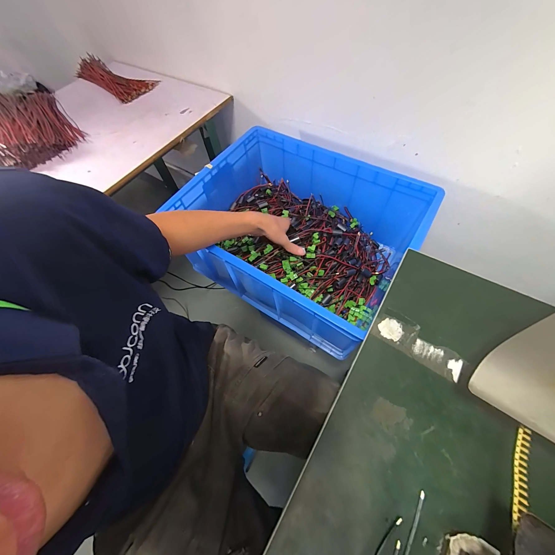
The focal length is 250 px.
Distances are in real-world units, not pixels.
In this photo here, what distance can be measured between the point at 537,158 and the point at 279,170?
1.952ft

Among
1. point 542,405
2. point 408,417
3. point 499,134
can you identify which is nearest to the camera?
point 542,405

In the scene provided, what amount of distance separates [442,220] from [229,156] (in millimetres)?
599

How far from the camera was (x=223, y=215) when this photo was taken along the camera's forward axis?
0.48 meters

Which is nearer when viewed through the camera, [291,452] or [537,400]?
[537,400]

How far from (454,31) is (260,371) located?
69.5 cm

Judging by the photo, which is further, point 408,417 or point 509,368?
point 408,417

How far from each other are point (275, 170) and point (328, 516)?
31.49 inches

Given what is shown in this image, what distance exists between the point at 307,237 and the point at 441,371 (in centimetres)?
40.2

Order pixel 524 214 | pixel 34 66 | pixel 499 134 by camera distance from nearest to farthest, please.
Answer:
1. pixel 499 134
2. pixel 524 214
3. pixel 34 66

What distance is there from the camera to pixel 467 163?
561 millimetres

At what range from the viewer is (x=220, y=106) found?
0.76 meters

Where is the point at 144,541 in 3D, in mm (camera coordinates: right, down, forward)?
(-209, 414, 389)

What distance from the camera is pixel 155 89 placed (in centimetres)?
81.3

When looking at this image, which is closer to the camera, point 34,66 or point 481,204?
point 481,204

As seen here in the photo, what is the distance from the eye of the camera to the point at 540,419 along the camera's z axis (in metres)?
0.25

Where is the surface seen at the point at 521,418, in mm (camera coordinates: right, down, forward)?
(252, 145, 256)

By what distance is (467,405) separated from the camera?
33.0 centimetres

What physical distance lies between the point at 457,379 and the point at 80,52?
5.451 ft

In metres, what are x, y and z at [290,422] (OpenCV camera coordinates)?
(0.021, 0.241, 0.412)

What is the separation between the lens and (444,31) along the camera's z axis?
1.447ft

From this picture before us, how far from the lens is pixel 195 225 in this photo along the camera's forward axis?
446 millimetres

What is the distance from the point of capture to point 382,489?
11.41 inches
